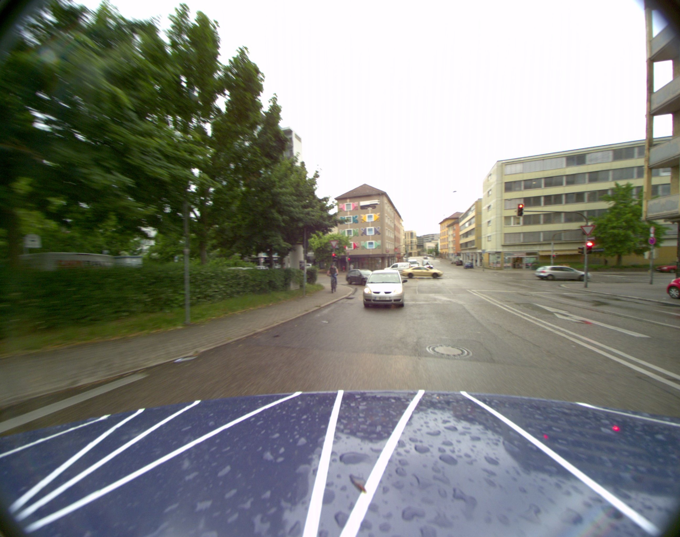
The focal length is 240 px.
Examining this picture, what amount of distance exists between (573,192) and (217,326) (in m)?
54.2

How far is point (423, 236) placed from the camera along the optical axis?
256 ft

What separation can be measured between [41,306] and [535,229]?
2114 inches

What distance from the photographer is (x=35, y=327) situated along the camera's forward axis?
4953mm

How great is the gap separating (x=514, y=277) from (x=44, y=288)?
3526cm

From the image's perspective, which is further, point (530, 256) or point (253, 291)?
point (530, 256)

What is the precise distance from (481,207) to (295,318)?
62.7 metres

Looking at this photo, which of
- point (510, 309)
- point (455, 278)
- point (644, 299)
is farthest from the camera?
point (455, 278)

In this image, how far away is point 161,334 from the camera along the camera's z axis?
237 inches

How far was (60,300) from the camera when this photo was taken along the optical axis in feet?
17.1

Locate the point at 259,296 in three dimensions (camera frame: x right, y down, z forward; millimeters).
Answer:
(-4225, 1320, 12358)

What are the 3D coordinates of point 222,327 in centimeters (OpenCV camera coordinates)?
(-340, 161, 683)

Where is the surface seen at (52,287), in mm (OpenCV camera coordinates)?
(-6152, 346, 5080)

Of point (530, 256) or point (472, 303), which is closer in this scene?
point (472, 303)

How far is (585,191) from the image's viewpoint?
3827 cm

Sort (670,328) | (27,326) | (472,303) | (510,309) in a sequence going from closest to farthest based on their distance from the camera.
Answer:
(27,326) < (670,328) < (510,309) < (472,303)

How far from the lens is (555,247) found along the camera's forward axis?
4038 cm

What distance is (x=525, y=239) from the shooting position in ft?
136

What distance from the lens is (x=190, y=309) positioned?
27.5 feet

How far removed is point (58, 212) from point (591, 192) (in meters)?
61.2

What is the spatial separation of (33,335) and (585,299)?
65.5 feet

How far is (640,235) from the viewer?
31.3 metres

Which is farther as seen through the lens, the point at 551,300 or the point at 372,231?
the point at 372,231
